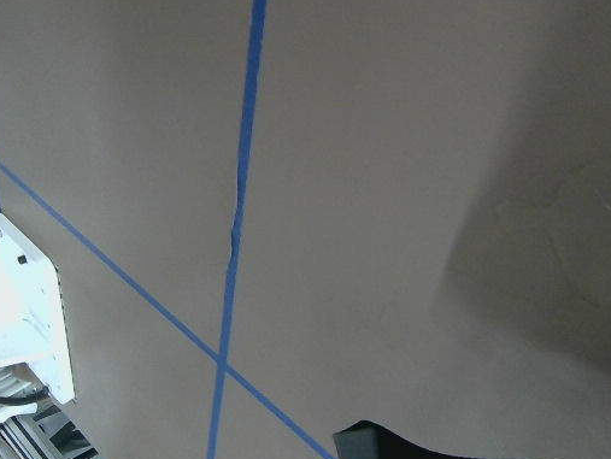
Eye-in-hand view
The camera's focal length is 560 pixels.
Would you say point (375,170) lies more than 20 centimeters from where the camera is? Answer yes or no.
yes

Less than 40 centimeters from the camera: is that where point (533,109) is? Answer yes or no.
yes

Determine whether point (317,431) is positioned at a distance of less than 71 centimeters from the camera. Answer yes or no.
yes

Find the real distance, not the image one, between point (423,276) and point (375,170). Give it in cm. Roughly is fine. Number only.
6

